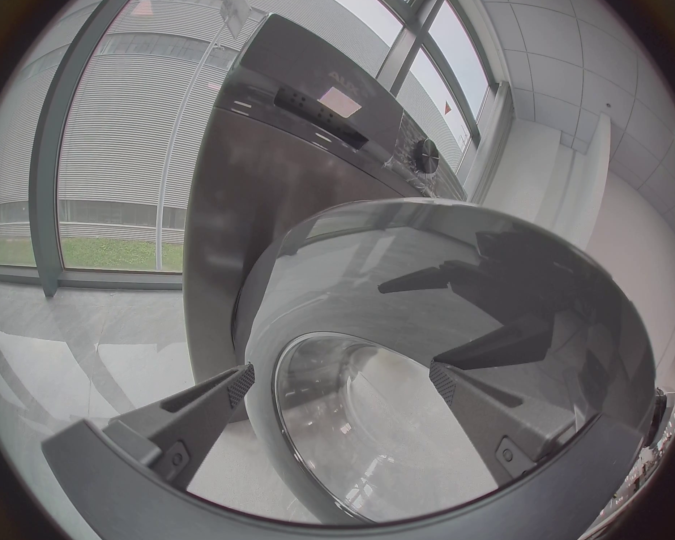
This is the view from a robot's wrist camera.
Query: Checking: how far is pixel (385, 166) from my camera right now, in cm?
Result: 24 cm
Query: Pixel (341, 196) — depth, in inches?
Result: 9 in
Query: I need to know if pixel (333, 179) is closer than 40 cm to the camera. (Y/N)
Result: Y
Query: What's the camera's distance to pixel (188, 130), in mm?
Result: 523 mm
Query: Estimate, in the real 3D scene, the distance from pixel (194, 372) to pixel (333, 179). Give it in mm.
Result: 380 mm
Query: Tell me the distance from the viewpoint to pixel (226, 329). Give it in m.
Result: 0.24 m
